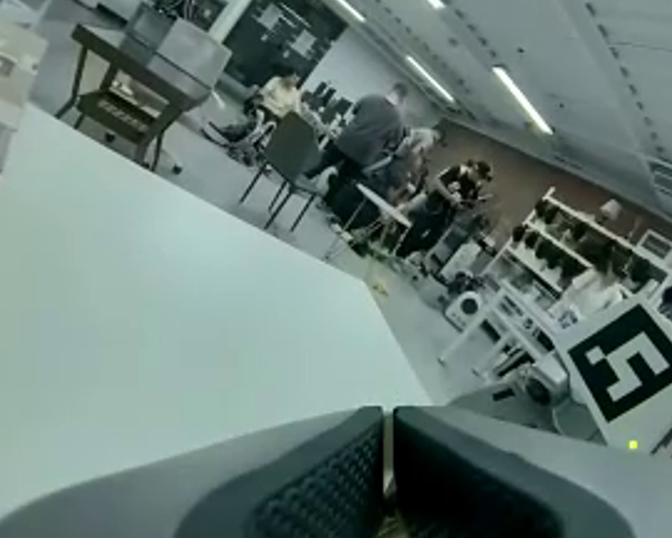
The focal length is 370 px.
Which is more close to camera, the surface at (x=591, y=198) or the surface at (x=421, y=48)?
Looks like the surface at (x=591, y=198).
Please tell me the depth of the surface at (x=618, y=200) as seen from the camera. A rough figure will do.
Around 354 cm.
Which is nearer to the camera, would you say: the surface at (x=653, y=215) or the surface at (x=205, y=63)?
The surface at (x=205, y=63) is in front.
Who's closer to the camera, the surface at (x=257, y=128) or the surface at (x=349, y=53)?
The surface at (x=257, y=128), I think.
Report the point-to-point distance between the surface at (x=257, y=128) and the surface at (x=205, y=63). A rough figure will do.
roughly 138 cm
